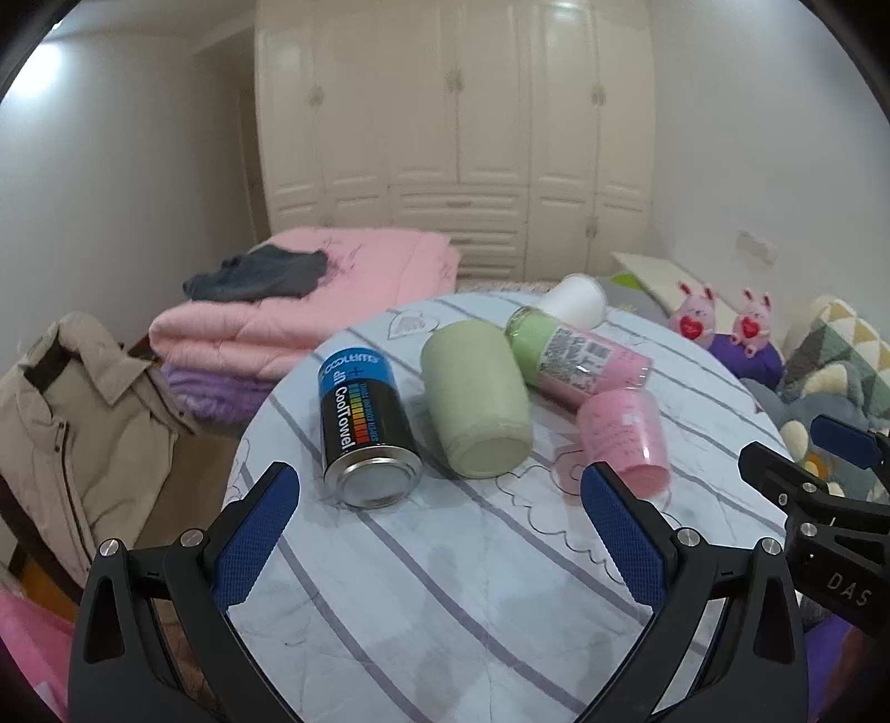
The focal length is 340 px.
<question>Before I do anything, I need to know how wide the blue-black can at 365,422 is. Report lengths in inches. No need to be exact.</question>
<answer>2 inches.</answer>
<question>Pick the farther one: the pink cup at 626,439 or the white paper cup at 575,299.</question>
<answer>The white paper cup.</answer>
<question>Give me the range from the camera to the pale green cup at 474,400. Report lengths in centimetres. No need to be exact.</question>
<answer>22 centimetres.</answer>
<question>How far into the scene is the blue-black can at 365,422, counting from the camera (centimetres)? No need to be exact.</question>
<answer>20 centimetres.</answer>
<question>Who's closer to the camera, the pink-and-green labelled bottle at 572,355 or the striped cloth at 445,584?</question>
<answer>The striped cloth.</answer>
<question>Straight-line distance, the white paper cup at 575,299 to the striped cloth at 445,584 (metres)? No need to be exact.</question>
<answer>0.31 metres.</answer>
